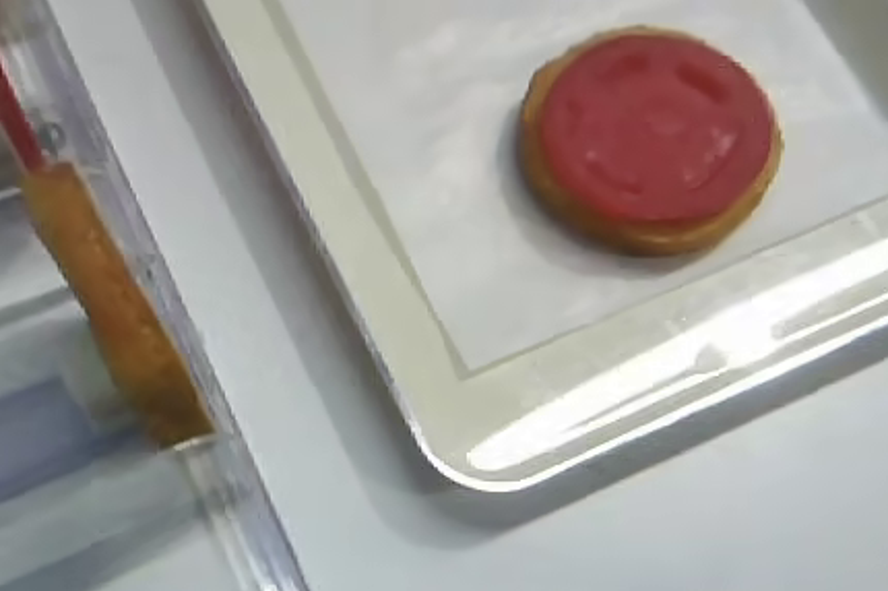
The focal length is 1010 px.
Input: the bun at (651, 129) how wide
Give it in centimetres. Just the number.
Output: 9.6
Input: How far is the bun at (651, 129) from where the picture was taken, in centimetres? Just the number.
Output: 37.9
